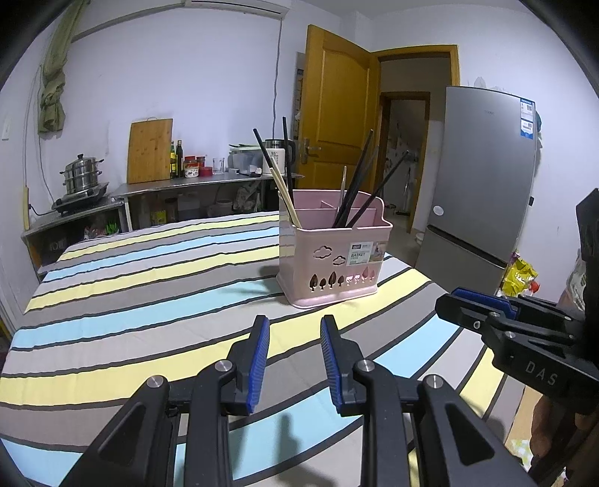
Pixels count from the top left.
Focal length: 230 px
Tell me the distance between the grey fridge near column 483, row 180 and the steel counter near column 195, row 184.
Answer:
1.44 m
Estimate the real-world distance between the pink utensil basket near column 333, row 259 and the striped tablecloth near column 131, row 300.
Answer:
0.30 m
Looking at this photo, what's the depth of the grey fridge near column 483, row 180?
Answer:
0.73 m
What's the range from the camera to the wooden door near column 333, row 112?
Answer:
1.47 m
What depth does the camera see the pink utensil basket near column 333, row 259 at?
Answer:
0.29 m
